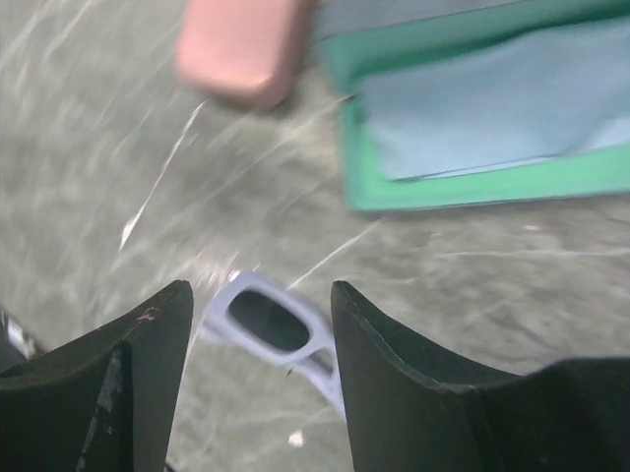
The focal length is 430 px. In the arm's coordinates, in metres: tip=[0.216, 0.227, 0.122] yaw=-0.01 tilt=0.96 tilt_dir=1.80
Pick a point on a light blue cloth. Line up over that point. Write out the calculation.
Light blue cloth: pixel (557, 93)
Spot straight below the gripper: (326, 274)
Offset right in the image ~ 0.117 m
Offset up in the image ~ 0.089 m
Image right, in the arm's axes = (cos(yaw), sin(yaw)) = (cos(-0.01), sin(-0.01)) = (1.000, -0.010)
Image up, in the arm's axes = (-sin(yaw), cos(yaw)) = (0.010, 1.000)
Move = offset right * image right + offset up * image up = 0.117 * (1.000, -0.010) + 0.089 * (0.010, 1.000) = (0.118, 0.088) m
New position = tip + move = (0.216, 0.227) + (0.118, 0.088) = (0.334, 0.315) m
Length of the move = sqrt(0.118**2 + 0.088**2) = 0.147 m
Lined up already (within 0.02 m)? 0.147 >= 0.02, so no
